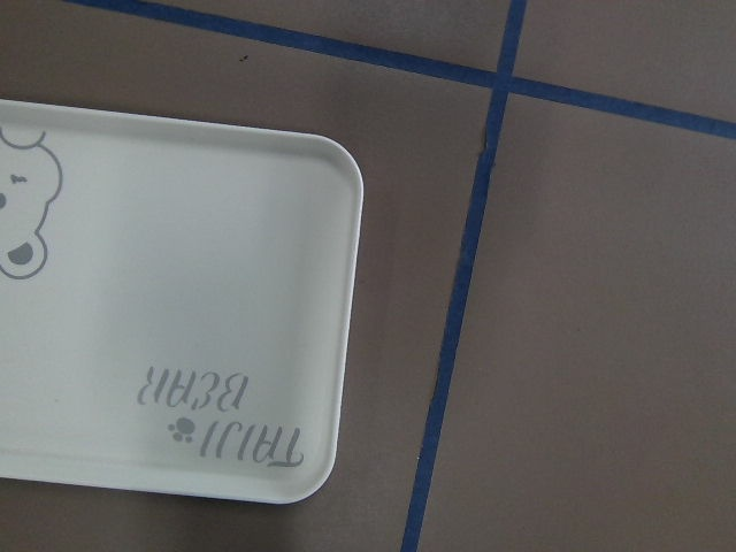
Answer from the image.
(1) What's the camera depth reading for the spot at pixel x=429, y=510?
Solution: ~33.6 centimetres
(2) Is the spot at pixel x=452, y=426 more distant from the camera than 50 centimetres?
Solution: nope
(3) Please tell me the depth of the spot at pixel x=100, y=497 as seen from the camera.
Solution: ~32.8 centimetres
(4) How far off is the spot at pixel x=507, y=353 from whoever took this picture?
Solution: ~33.6 centimetres
